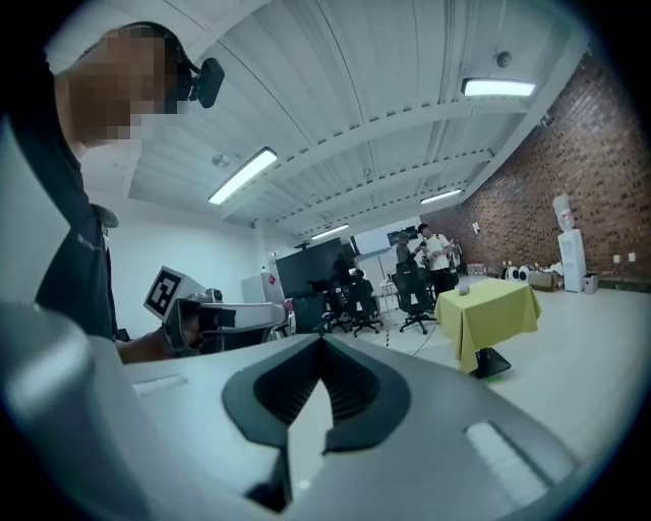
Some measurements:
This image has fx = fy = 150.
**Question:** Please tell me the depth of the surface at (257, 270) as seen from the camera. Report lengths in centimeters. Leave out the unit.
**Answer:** 327

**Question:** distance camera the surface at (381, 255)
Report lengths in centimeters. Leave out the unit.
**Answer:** 505

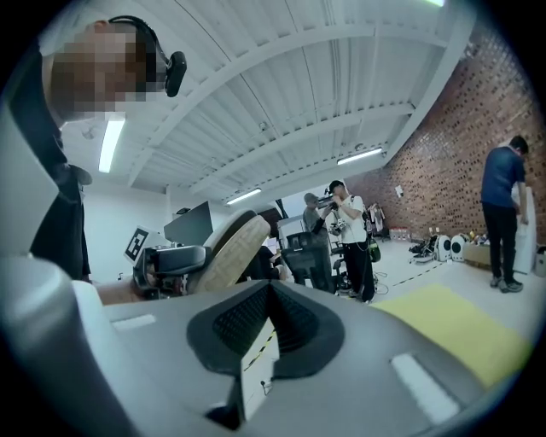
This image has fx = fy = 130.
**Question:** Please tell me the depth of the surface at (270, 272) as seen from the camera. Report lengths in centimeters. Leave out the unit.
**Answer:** 205

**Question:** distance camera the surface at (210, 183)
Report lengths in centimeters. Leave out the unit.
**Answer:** 291

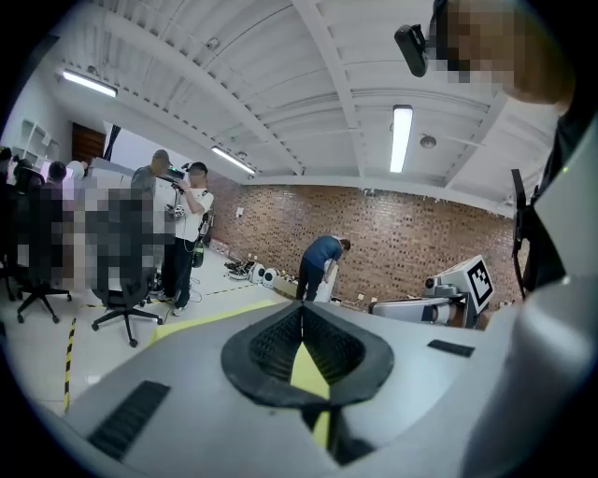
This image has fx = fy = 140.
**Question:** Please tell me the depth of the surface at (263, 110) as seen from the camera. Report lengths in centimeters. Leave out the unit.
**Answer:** 176

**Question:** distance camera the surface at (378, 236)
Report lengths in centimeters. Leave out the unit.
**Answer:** 243

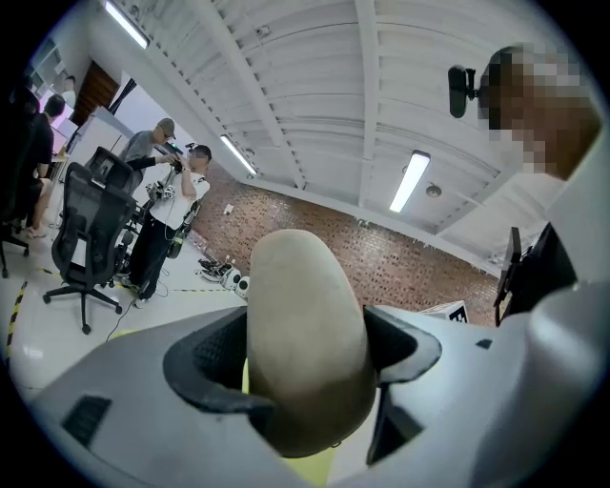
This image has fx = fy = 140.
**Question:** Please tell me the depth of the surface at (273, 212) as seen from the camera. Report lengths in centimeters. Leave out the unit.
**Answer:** 351

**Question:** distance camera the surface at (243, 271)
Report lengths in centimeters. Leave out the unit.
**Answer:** 320

